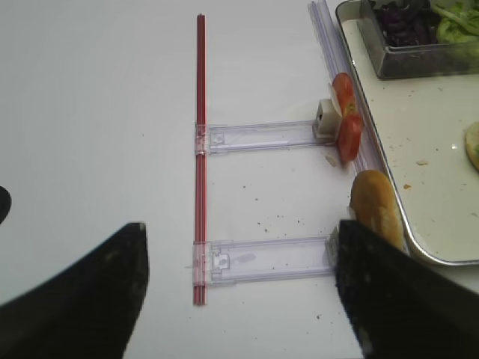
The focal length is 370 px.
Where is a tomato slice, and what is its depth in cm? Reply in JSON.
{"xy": [348, 141], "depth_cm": 34.9}
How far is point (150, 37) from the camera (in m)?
0.507
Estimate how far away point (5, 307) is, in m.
0.070
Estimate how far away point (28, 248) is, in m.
0.345
